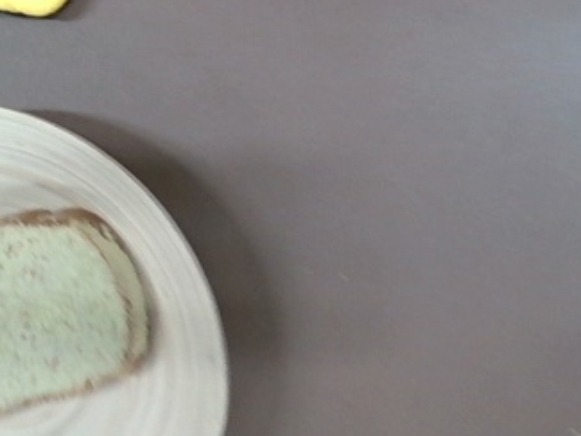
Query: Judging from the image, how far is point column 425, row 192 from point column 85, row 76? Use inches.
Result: 8.2 inches
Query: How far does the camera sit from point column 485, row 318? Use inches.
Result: 15.7 inches
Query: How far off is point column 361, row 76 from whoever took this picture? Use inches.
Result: 15.3 inches
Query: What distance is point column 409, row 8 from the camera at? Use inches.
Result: 15.0 inches
